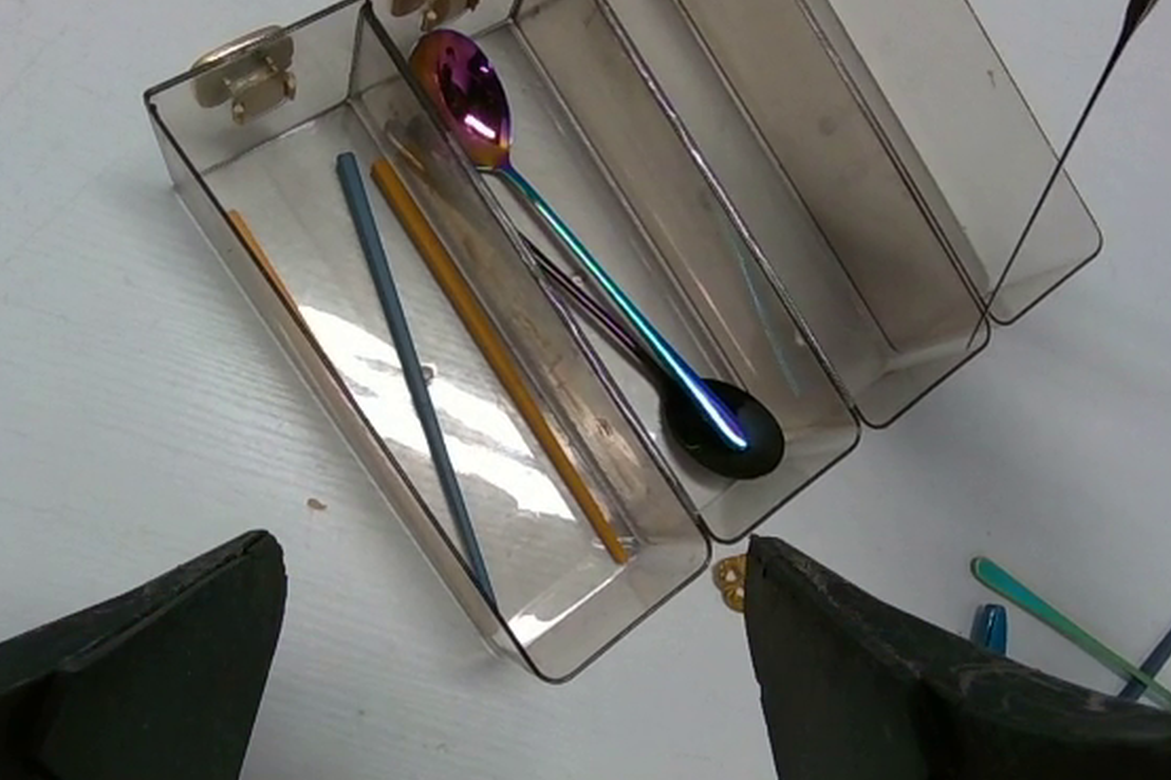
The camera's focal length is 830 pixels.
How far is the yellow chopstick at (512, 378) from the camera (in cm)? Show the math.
Actual size ≈ 19.1 cm
Edge pixels: (376, 160), (626, 560)
Size in the image = sqrt((626 - 376)^2 + (560 - 160)^2) = 472 px
Distance from the camera = focal length * actual size / size in the image = 830 * 19.1 / 472 = 33.6 cm
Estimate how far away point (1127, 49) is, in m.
0.464
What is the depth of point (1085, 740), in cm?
5.6
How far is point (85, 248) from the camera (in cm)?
29.9
